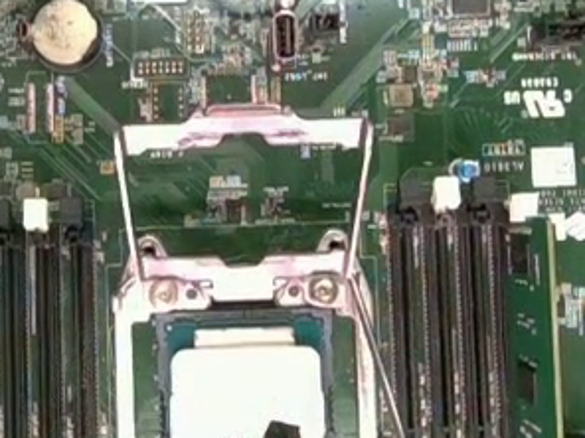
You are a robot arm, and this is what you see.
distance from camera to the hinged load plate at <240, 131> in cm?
The hinged load plate at <240, 131> sits about 23.3 centimetres away.

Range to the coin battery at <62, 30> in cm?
It's roughly 22.5 centimetres from the lens.

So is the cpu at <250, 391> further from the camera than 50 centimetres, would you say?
no

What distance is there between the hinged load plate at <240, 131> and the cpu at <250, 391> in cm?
My estimate is 7.6 centimetres.

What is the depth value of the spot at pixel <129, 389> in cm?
23.3 centimetres, roughly.

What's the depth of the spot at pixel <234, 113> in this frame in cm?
Looks like 23.4 centimetres.

